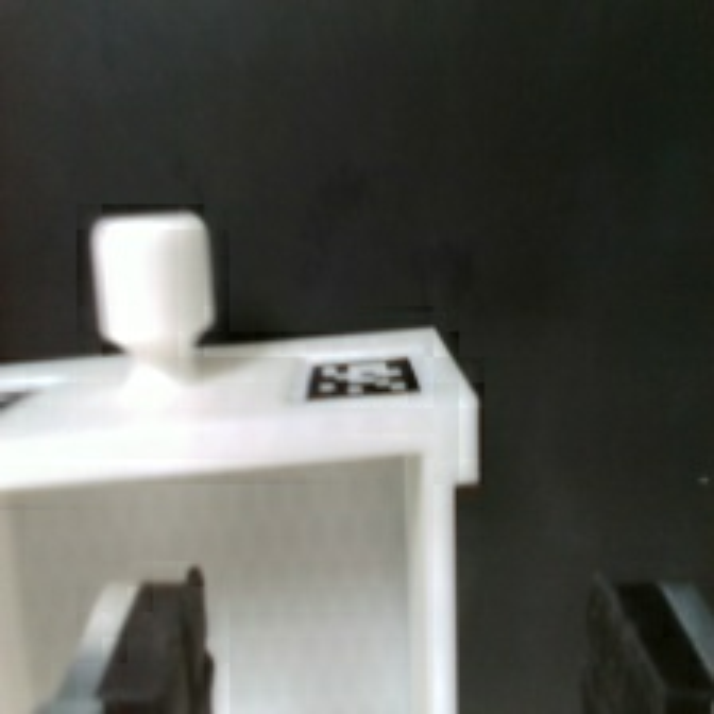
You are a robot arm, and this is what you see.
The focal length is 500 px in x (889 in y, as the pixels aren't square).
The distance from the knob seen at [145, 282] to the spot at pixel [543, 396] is 4 inches.
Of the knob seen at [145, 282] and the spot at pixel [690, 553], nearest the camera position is the knob seen at [145, 282].
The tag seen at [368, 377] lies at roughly 4 inches from the camera.
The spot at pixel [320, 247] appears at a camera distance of 5 inches.
